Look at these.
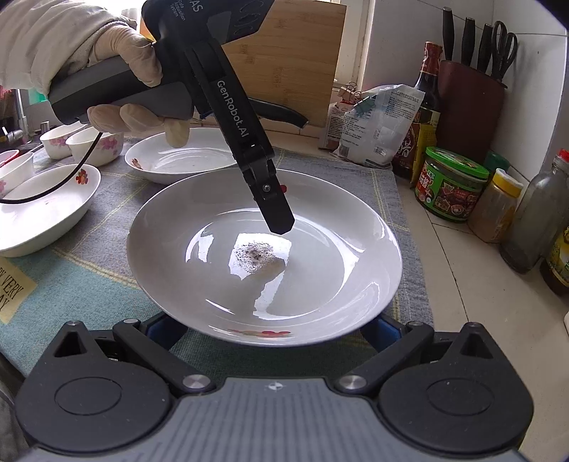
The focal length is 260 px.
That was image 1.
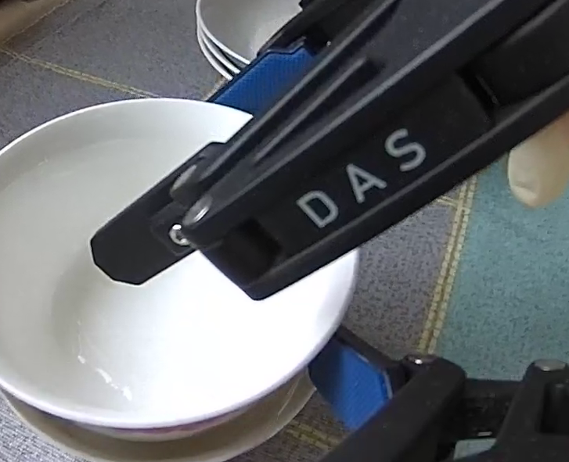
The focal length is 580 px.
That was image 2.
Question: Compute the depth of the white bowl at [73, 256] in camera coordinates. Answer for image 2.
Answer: Around 162 millimeters

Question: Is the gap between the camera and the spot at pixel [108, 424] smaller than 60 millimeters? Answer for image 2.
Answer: No

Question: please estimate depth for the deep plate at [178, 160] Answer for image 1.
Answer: Around 345 millimeters

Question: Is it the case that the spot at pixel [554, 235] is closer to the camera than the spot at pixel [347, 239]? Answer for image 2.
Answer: No

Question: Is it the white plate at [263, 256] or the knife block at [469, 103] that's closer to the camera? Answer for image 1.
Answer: The white plate

